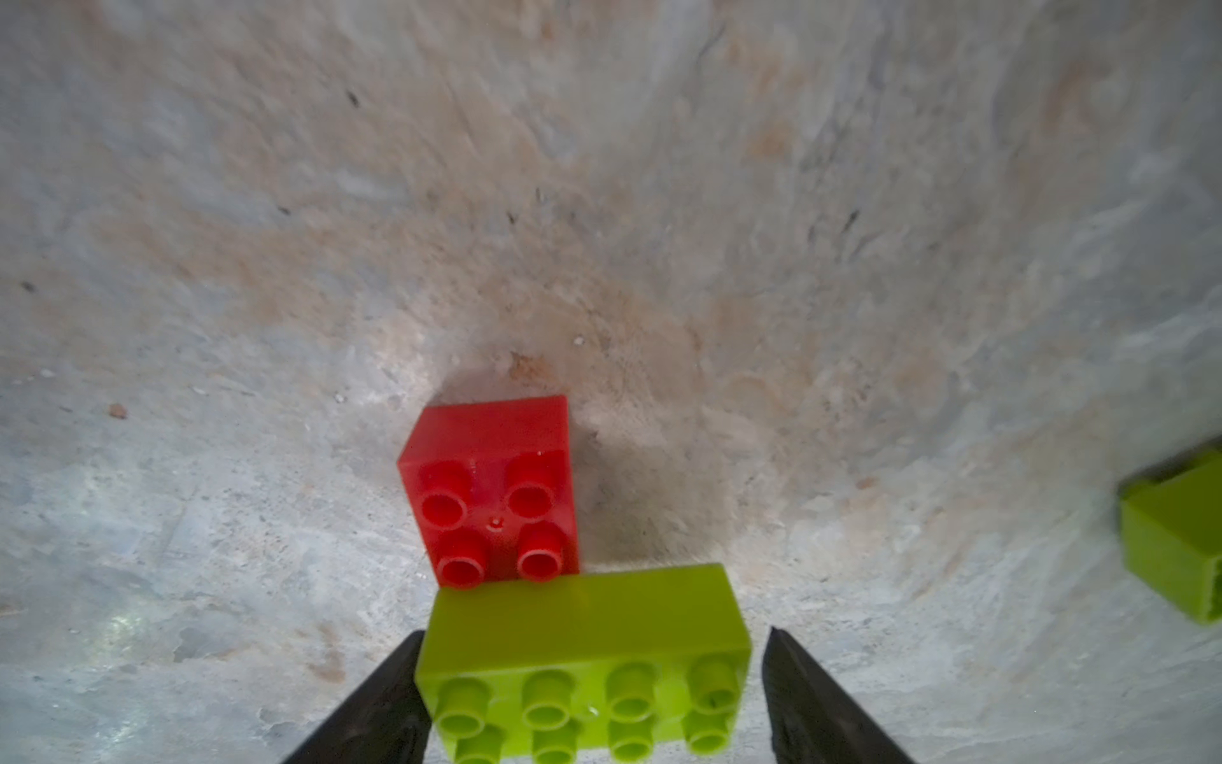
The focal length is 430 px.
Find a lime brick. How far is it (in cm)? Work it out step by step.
Pixel: (566, 664)
Endpoints: (416, 682), (749, 657)
Size in pixels = √((749 − 416)² + (682 − 657)²) = 334 px
Physical size ≈ 6.3 cm
Depth = focal length × physical size ÷ size in pixels = 430 × 6.3 ÷ 334 = 8.1 cm
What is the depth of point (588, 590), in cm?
9.1
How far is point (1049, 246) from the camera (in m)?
0.088
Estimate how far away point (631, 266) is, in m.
0.085
